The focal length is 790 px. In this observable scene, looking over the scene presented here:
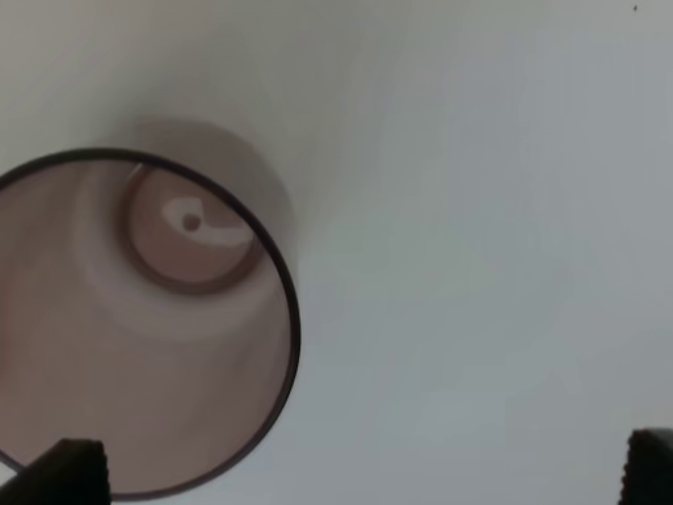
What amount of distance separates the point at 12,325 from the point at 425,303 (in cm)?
13.2

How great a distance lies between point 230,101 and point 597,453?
0.173 metres

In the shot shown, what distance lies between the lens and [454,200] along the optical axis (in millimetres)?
249

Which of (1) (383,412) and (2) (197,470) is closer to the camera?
(2) (197,470)

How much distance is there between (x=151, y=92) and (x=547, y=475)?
0.185 meters

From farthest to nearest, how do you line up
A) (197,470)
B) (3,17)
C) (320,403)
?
(320,403) > (3,17) > (197,470)

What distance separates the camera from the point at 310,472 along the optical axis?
275 millimetres

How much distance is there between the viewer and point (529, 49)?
0.237 metres

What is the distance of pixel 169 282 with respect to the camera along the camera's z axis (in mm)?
254

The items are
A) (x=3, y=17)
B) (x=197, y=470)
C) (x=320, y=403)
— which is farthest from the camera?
(x=320, y=403)

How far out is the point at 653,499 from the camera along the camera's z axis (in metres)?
0.110

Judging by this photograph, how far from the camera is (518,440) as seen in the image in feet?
0.904

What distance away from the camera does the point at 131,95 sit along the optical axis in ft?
0.778

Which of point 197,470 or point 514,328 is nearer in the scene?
point 197,470

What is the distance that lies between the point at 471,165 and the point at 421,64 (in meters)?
0.034

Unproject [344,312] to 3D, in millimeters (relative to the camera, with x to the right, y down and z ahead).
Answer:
(3, 20, 259)

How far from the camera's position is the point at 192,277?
25.4 centimetres

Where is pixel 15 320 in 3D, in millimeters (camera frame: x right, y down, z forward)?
(-69, 15, 173)

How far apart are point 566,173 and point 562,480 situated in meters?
0.111

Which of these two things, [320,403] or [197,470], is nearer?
[197,470]

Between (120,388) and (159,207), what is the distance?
0.229 ft

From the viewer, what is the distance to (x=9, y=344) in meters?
0.168

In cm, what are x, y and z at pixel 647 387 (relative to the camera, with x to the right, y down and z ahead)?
(10.6, 4.6, 27.2)
